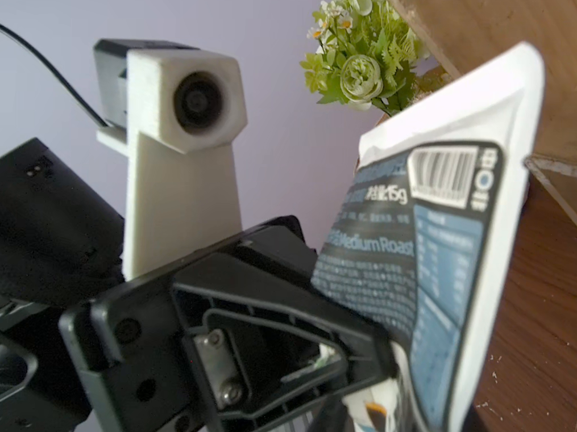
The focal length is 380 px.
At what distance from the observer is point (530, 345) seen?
1.248 feet

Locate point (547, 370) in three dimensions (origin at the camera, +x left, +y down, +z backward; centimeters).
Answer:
(-26.4, 14.9, -35.0)

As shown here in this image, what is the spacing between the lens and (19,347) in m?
0.244

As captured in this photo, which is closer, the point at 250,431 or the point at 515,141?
the point at 515,141

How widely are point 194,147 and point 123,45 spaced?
4.4 cm

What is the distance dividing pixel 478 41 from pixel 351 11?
29.3 cm

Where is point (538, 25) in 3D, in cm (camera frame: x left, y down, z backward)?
(-14.0, -10.1, -18.6)

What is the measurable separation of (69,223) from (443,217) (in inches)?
7.77

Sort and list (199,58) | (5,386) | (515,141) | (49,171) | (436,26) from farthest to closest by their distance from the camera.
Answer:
1. (5,386)
2. (49,171)
3. (436,26)
4. (199,58)
5. (515,141)

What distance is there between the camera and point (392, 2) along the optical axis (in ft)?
0.568

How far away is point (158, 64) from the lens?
0.141 metres

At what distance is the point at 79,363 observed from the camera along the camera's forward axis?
15.8 centimetres

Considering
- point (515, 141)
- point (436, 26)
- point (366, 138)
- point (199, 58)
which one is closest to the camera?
point (515, 141)

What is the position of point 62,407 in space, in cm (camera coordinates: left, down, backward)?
(11.8, 9.7, -24.6)

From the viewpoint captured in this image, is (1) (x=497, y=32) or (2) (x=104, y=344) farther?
(1) (x=497, y=32)

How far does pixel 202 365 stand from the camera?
6.28 inches

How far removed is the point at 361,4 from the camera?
1.405ft

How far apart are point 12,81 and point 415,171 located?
2.095ft

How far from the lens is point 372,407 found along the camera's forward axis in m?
0.130

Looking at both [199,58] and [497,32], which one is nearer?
[199,58]

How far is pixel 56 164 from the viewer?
0.220 m

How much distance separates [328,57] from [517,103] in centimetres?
41.6

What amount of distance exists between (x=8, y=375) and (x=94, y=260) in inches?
3.48
